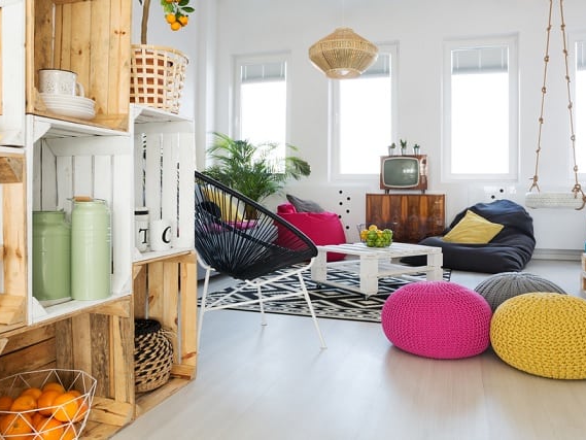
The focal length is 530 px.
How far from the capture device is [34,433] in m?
1.41

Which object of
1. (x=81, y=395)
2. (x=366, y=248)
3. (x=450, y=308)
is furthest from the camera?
(x=366, y=248)

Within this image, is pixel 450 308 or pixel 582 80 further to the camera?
pixel 582 80

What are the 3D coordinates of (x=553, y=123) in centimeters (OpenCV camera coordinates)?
(292, -108, 587)

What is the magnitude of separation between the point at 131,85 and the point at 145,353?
90cm

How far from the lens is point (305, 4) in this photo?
6698mm

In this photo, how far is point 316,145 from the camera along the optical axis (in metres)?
6.65

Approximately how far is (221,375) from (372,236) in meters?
2.03

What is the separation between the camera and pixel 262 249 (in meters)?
2.39

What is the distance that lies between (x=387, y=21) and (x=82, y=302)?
231 inches

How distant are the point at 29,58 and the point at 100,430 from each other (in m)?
1.05

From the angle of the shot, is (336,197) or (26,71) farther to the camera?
(336,197)

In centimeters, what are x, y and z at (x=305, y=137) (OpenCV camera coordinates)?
(16, -104, 669)

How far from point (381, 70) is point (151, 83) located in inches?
206

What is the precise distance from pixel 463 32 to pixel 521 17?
0.64 metres

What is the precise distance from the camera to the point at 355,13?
654cm

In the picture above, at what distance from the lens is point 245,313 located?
3090mm

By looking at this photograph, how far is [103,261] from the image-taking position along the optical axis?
1514 millimetres

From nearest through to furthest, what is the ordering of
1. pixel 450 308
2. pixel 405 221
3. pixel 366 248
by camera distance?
pixel 450 308, pixel 366 248, pixel 405 221

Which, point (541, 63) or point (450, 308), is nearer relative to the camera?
point (450, 308)

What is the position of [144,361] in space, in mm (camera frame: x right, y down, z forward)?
(-508, 484, 1819)

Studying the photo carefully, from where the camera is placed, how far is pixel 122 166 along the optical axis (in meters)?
1.62

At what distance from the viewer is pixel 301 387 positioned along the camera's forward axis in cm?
191
